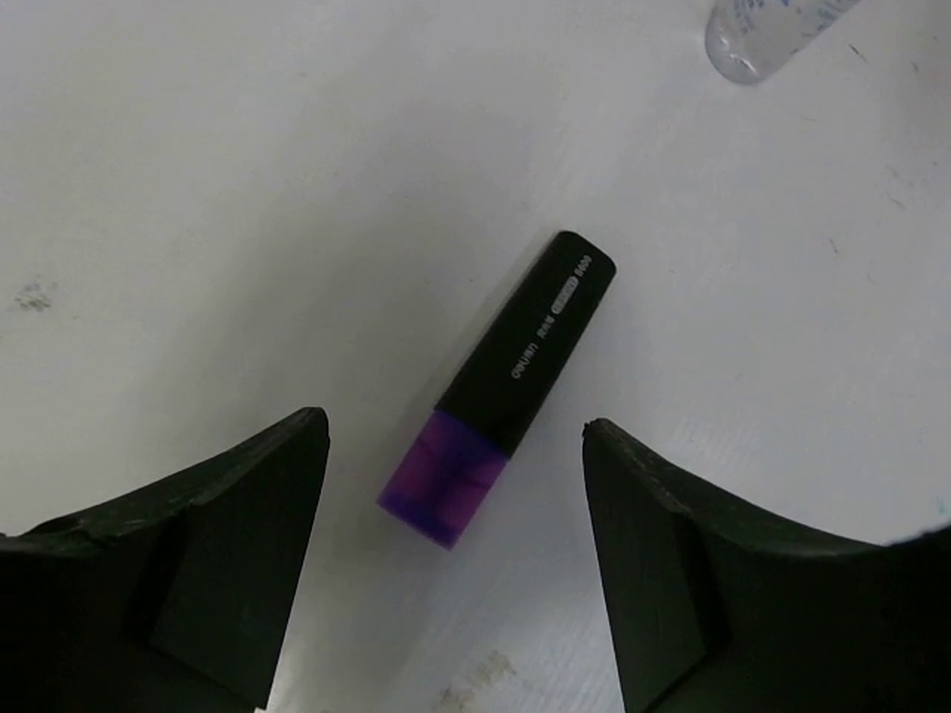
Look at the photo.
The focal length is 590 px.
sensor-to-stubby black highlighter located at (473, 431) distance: 16.7 cm
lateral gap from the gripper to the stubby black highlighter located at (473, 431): Right 0.5 cm
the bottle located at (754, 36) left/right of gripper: Right
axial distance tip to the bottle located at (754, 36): 14.0 cm
